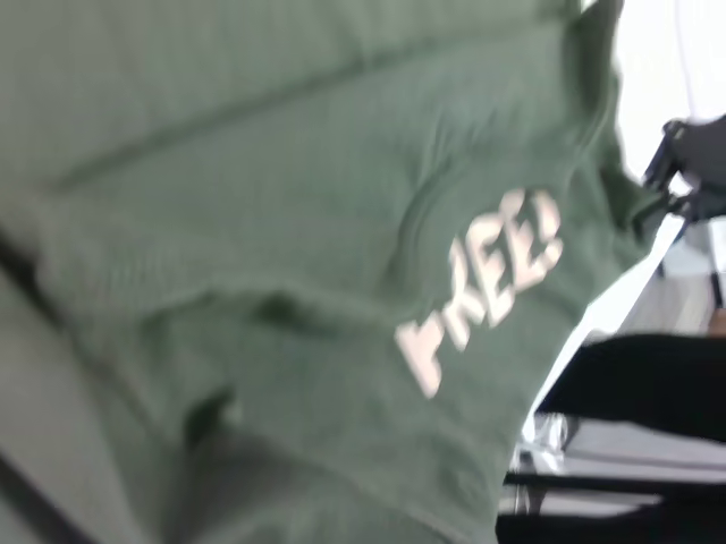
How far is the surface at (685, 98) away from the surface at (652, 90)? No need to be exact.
0.13m.
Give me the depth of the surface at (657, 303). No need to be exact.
2.90m.
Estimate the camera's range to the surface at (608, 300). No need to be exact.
0.52m.
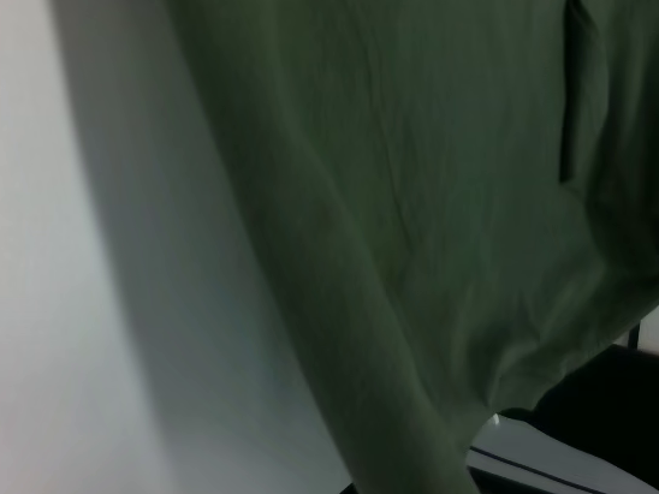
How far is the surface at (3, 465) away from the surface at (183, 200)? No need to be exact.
0.07m.
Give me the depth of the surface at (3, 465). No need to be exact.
0.14m.
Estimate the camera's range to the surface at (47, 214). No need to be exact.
0.14m.
